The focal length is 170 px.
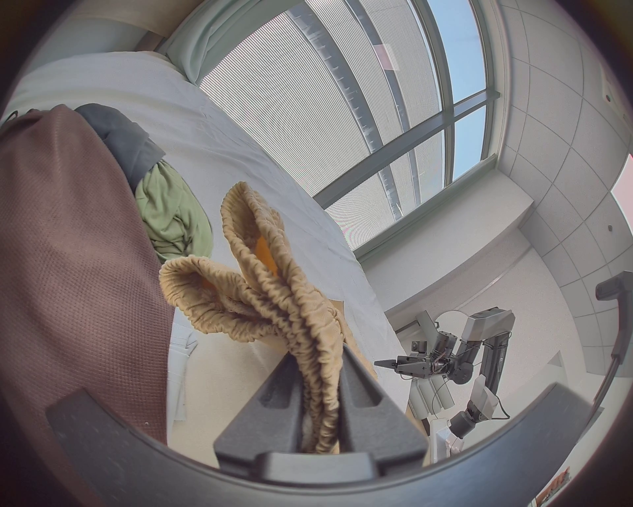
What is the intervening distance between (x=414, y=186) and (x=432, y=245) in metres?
0.756

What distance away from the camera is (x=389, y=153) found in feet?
4.328

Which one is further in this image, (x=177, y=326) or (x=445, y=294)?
(x=445, y=294)

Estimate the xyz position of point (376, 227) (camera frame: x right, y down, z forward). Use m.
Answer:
(0.782, -0.341, 2.122)

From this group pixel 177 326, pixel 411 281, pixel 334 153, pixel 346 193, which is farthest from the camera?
pixel 411 281

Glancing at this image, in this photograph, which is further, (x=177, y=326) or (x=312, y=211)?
(x=312, y=211)

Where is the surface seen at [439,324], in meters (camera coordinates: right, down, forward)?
(1.859, 1.072, 2.120)

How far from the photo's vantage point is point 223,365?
14.9 centimetres

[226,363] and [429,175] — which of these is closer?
[226,363]

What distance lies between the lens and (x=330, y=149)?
4.067 ft

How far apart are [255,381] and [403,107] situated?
183.3cm

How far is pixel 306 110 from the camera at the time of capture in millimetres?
921

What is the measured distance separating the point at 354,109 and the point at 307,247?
1170 mm

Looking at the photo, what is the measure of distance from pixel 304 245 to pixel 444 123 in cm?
181.3

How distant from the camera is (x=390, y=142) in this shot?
1335 mm

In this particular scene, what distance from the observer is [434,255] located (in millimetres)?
1867

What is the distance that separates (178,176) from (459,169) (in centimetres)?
292.5

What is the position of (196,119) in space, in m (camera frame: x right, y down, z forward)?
(-0.349, -0.392, 0.354)

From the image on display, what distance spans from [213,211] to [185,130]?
24.8 centimetres

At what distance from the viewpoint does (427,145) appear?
4.617 ft

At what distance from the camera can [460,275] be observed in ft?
7.021

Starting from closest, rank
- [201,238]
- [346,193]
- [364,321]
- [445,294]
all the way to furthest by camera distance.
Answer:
1. [201,238]
2. [364,321]
3. [346,193]
4. [445,294]

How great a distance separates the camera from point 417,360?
1.194 ft
